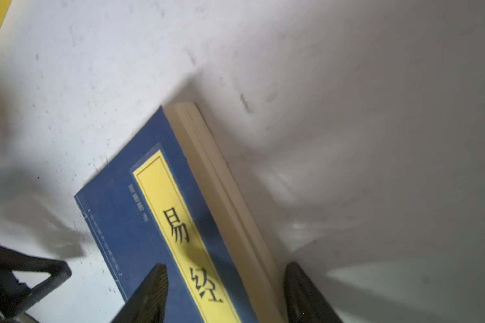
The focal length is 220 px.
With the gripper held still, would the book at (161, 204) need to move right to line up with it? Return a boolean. true
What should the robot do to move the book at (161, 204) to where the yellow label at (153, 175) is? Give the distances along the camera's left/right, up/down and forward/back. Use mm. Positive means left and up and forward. [+4, +13, -1]
